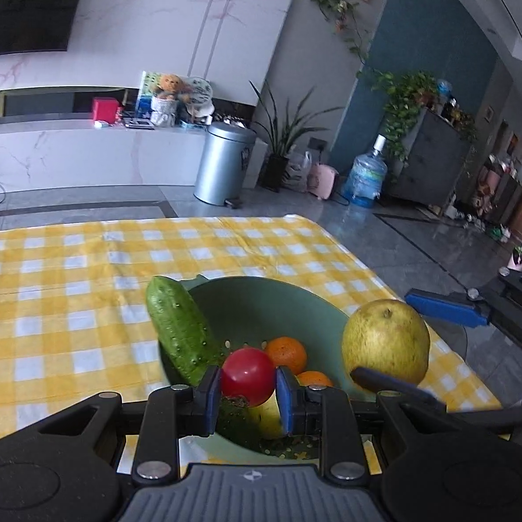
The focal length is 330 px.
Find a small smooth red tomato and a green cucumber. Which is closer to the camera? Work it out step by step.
Small smooth red tomato: at (249, 370), depth ≈ 14.2 cm
Green cucumber: at (187, 340), depth ≈ 21.9 cm
Depths: 14.2 < 21.9
Closer: small smooth red tomato
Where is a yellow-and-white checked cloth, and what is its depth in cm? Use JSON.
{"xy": [15, 324], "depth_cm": 28.9}
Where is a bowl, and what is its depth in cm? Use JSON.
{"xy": [244, 310], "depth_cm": 34.4}
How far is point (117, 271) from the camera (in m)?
0.403
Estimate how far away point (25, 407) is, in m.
0.227
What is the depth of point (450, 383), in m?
0.407
